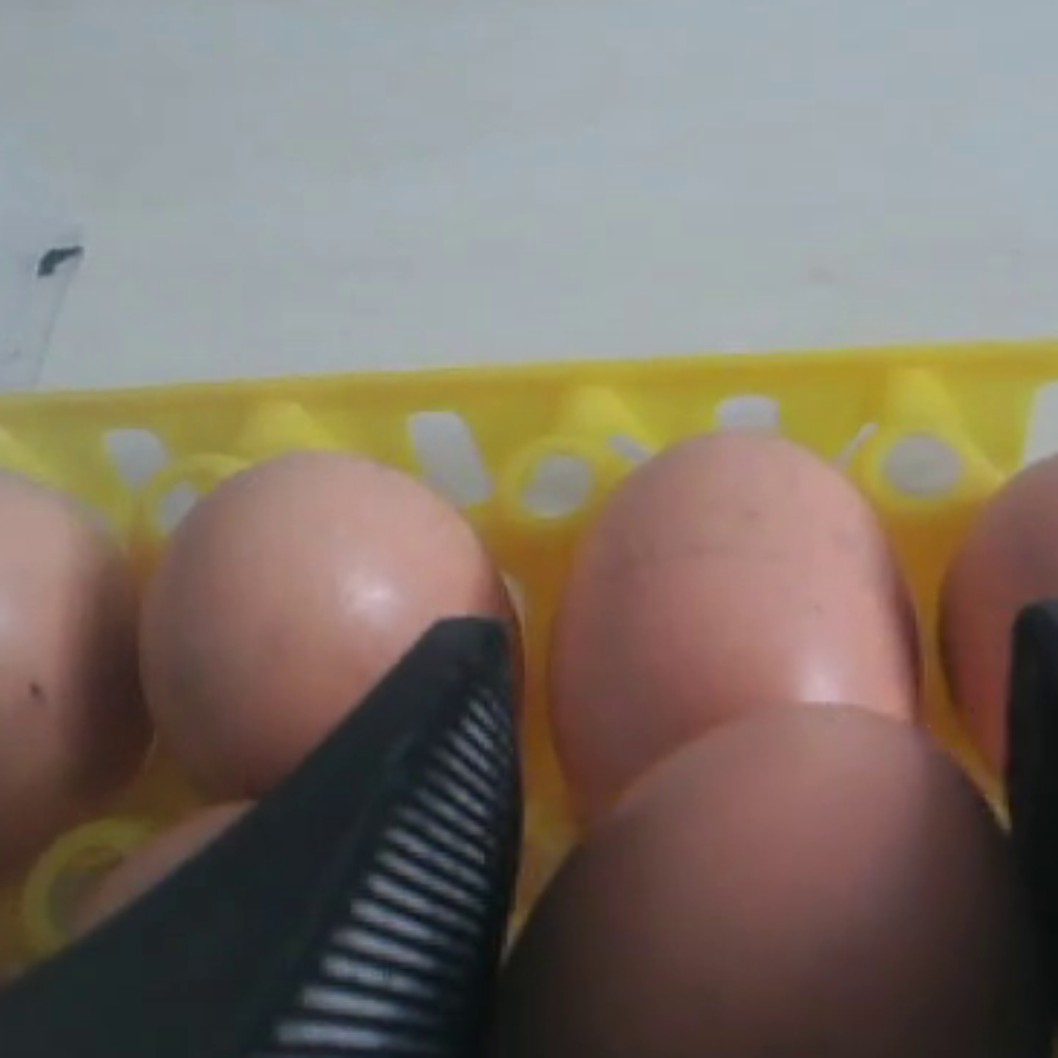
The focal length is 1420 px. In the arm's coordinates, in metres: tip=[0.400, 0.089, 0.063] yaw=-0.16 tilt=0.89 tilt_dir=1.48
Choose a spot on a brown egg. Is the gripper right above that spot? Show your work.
Brown egg: pixel (789, 902)
Going straight down, the gripper lands at: (758, 721)
Offset right in the image ≈ 0.004 m
Offset up in the image ≈ -0.018 m
Image right, in the arm's axes = (cos(yaw), sin(yaw)) = (cos(-0.16), sin(-0.16)) = (0.987, -0.159)
Image up, in the arm's axes = (-sin(yaw), cos(yaw)) = (0.159, 0.987)
Move = offset right × image right + offset up × image up = 0.004 × (0.987, -0.159) + (-0.018) × (0.159, 0.987) = (0.001, -0.018) m
Goal = tip + move = (0.400, 0.089) + (0.001, -0.018) = (0.401, 0.071) m
Length of the move = √(0.001² + (-0.018)²) = 0.018 m
Lined up (within 0.02 m)? 0.018 < 0.02, so yes
